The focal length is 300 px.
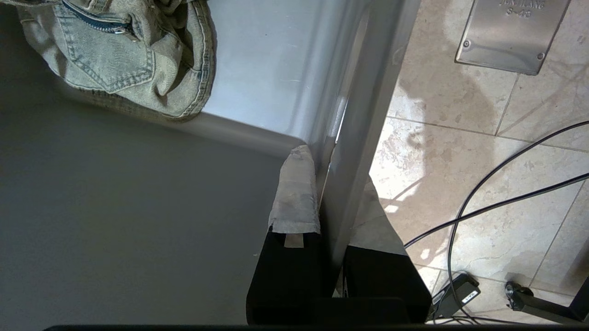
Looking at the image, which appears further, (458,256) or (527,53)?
(458,256)

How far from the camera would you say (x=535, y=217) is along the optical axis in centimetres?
66.0

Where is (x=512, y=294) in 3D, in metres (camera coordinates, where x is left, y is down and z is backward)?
(-0.503, 0.296, -0.692)

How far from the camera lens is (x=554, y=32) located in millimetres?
534

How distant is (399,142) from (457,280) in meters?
0.38

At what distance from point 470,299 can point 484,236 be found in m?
0.16

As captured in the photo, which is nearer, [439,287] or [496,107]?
[496,107]

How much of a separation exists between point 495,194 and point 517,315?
1.153ft

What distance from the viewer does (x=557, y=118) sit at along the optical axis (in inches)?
23.05

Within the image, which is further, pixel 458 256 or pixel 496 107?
pixel 458 256

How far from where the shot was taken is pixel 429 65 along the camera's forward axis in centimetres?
58.2

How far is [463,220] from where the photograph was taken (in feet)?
2.23

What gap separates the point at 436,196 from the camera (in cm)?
67.1

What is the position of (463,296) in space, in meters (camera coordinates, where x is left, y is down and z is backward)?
(-0.402, 0.312, -0.717)

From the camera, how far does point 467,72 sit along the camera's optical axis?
0.58 meters

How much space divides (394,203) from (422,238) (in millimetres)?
116

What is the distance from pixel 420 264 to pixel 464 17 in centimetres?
55.2

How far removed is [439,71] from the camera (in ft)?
1.91

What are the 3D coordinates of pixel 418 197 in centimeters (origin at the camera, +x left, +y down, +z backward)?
(-27.6, 6.7, -67.7)

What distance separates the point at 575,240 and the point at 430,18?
596 mm

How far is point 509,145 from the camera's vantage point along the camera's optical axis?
0.61m
